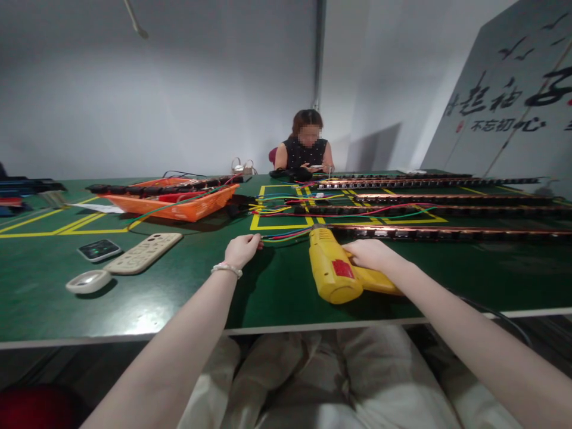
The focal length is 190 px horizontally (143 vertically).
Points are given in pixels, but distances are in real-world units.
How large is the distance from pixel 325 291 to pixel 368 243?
0.14 m

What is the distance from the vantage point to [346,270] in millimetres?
295

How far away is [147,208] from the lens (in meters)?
0.66

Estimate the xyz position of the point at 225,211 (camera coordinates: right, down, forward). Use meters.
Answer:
(-0.215, -0.012, 0.687)

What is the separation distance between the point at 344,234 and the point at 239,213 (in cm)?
35.5

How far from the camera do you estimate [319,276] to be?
1.024 feet

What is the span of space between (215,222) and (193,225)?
2.56 inches

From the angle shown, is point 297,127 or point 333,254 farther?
point 297,127

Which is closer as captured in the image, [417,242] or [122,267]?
[122,267]

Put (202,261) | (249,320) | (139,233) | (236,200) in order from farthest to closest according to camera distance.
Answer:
(236,200) → (139,233) → (202,261) → (249,320)

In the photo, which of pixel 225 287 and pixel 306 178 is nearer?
pixel 225 287

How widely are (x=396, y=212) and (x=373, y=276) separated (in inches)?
16.21

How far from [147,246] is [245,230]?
0.789 feet

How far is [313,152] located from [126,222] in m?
1.18

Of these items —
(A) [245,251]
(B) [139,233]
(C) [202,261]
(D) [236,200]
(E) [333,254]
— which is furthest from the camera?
(D) [236,200]

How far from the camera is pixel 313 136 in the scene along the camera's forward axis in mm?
1192

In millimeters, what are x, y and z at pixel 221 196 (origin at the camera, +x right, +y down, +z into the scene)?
(-229, -83, 689)

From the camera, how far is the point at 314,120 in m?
1.10

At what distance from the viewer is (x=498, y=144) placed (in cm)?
104.1

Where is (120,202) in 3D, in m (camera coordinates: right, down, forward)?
(-0.572, -0.056, 0.680)

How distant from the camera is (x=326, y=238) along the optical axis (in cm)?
40.6

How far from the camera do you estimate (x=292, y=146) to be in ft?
4.34

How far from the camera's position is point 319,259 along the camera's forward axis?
34.1 centimetres
